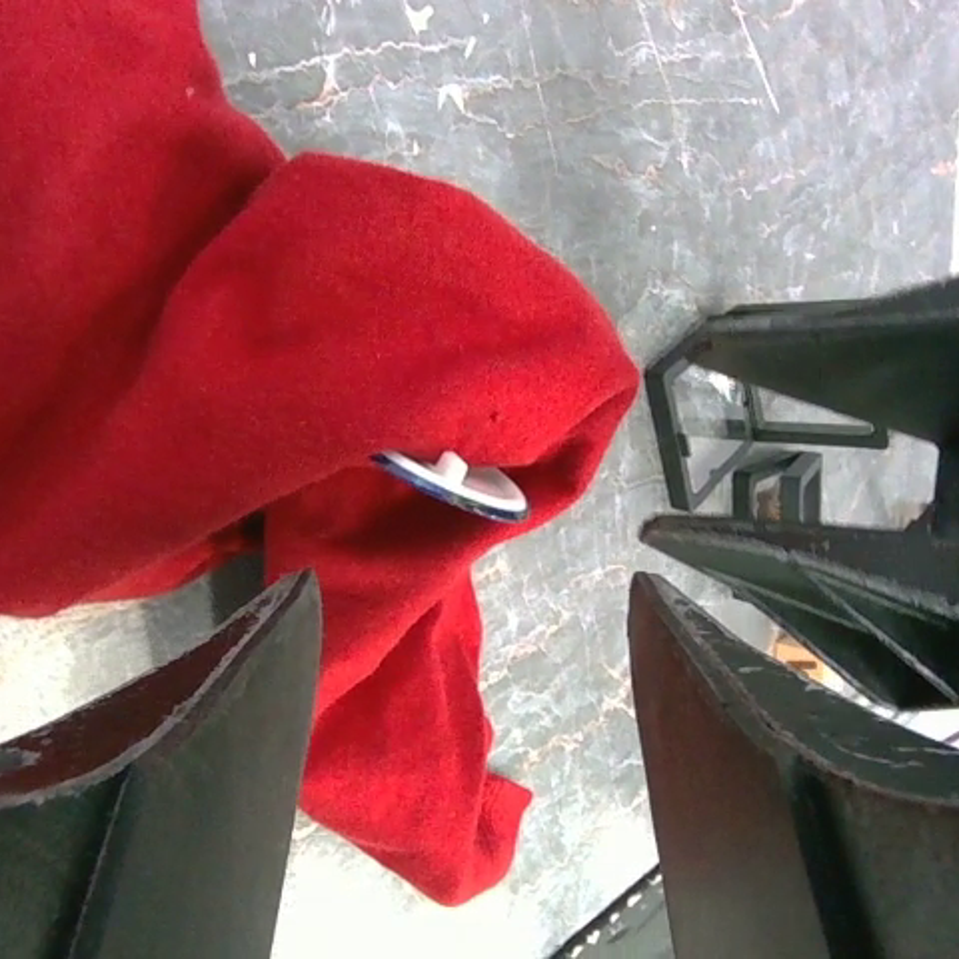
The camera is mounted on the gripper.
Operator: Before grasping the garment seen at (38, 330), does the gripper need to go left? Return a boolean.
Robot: true
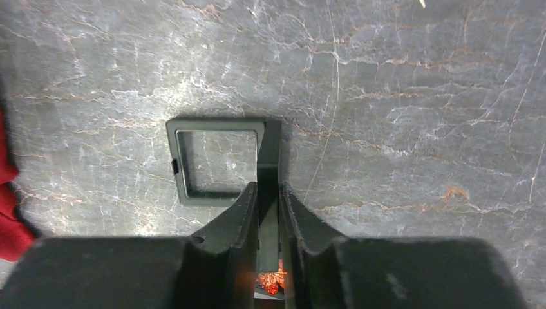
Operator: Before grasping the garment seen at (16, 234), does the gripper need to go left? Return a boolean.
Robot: true
